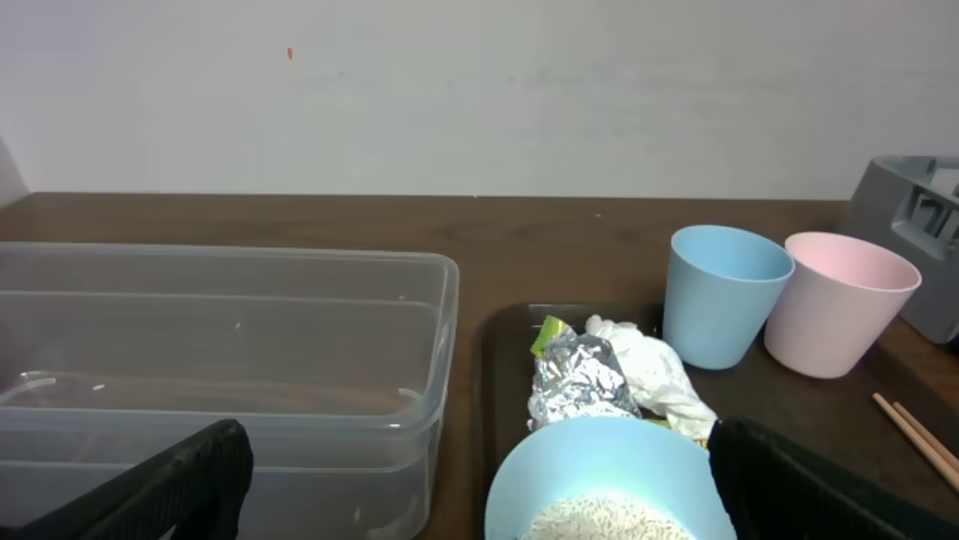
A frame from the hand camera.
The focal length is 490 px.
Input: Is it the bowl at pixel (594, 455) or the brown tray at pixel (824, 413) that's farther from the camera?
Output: brown tray
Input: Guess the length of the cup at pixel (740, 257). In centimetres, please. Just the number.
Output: 10.0
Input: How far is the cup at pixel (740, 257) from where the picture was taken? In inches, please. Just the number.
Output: 13.6
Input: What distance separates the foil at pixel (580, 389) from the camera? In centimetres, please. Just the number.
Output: 29.4
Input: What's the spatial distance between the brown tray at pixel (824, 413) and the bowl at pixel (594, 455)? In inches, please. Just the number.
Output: 7.1
